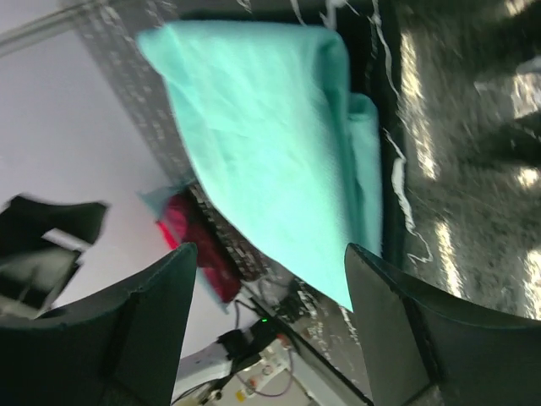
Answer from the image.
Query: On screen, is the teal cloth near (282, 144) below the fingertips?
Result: no
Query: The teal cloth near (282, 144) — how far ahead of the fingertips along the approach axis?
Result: roughly 7cm
